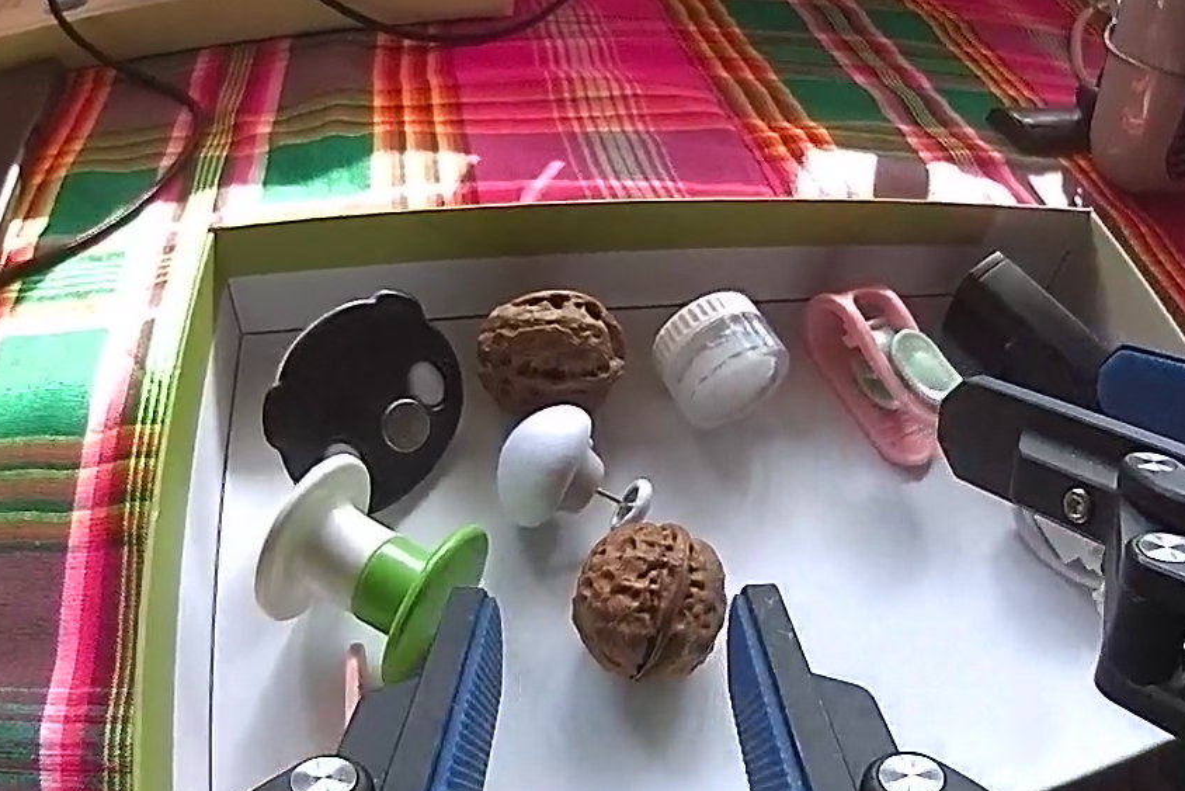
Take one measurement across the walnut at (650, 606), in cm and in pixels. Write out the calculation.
Actual size ≈ 2.8 cm
Edges: (650, 523), (650, 677)
Size in pixels = 677 − 523 = 154 px
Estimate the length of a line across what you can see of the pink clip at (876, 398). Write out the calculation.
Actual size ≈ 4.3 cm
Edges: (851, 291), (891, 462)
Size in pixels = √((891 − 851)² + (462 − 291)²) = 176 px
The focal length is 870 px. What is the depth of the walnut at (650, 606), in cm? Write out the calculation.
Depth = focal length × actual size ÷ size in pixels = 870 × 2.8 ÷ 154 = 15.8 cm
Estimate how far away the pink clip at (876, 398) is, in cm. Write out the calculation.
Depth = focal length × actual size ÷ size in pixels = 870 × 4.3 ÷ 176 = 21.3 cm
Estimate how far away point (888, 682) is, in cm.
16.5
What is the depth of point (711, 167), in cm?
27.8
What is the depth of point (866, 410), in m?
0.207
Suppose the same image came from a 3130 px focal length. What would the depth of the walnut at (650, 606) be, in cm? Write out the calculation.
Depth = focal length × actual size ÷ size in pixels = 3130 × 2.8 ÷ 154 = 56.9 cm
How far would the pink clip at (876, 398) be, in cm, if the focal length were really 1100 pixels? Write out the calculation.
Depth = focal length × actual size ÷ size in pixels = 1100 × 4.3 ÷ 176 = 26.9 cm
